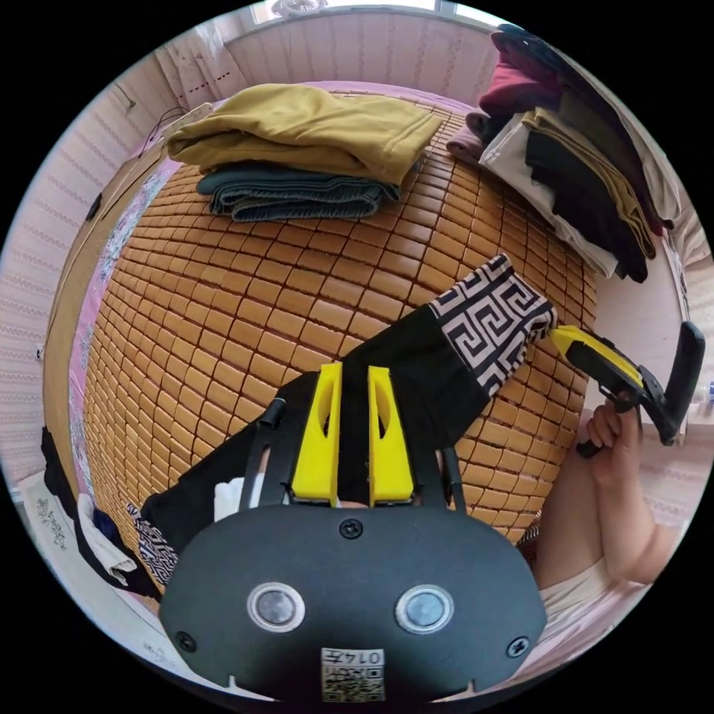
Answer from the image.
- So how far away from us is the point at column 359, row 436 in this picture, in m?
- roughly 0.17 m
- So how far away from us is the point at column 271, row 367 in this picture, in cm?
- roughly 18 cm
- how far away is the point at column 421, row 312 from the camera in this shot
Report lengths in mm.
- roughly 175 mm
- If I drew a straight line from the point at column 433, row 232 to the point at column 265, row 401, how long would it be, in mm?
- roughly 236 mm
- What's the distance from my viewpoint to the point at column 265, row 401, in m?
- roughly 0.18 m
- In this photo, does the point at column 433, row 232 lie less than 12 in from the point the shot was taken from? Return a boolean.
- true
